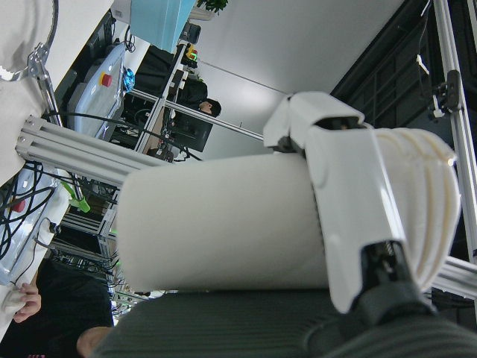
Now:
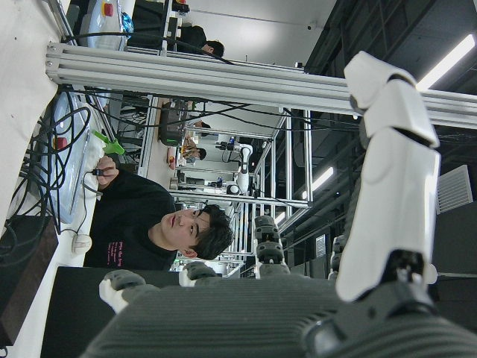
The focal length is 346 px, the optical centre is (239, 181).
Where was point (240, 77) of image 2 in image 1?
hidden
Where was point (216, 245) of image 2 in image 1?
hidden
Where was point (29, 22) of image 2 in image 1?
[10, 99]
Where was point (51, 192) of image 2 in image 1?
out of view
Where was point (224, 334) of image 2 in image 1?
on the gripper
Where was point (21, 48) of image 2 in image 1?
out of view
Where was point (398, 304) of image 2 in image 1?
on the gripper
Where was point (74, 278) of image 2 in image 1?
out of view
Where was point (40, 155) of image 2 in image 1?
out of view
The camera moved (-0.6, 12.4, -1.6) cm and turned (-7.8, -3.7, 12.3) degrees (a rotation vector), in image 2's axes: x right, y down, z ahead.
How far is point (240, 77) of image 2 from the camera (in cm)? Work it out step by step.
Same point in image 1: hidden, so can't triangulate
Depth: about 62.1 cm
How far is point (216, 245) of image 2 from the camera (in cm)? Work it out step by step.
Same point in image 1: hidden, so can't triangulate
Depth: about 121.1 cm
